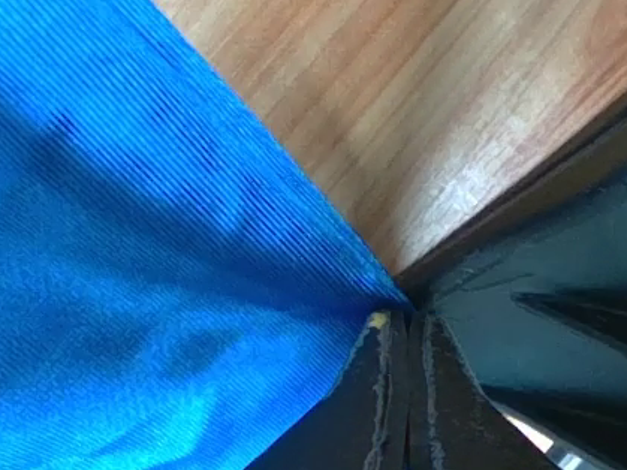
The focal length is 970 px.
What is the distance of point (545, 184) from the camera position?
129 mm

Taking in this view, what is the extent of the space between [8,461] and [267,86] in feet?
0.205

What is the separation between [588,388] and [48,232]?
78 mm

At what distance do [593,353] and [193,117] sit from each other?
2.52 inches

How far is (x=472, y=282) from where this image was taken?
5.43 inches

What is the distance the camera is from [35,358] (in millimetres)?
133

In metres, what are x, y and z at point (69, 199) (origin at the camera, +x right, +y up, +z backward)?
(-0.031, 0.005, -0.129)

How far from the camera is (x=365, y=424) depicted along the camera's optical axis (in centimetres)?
9.8

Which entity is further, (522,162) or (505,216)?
(522,162)

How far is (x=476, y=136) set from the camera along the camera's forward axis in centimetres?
16.4

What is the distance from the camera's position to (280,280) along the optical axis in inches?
5.67

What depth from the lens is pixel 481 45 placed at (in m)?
0.155

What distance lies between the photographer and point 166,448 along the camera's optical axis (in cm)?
14.7

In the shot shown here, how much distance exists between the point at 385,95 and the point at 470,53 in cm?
1.7

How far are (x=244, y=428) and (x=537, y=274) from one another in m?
0.052

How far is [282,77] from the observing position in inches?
5.49

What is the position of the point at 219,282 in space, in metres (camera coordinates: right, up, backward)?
(-0.013, -0.007, -0.141)

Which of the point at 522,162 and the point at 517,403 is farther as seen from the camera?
the point at 522,162

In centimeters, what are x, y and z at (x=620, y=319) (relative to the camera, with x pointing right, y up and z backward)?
(4.1, -1.1, -12.7)

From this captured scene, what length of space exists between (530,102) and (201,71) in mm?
65
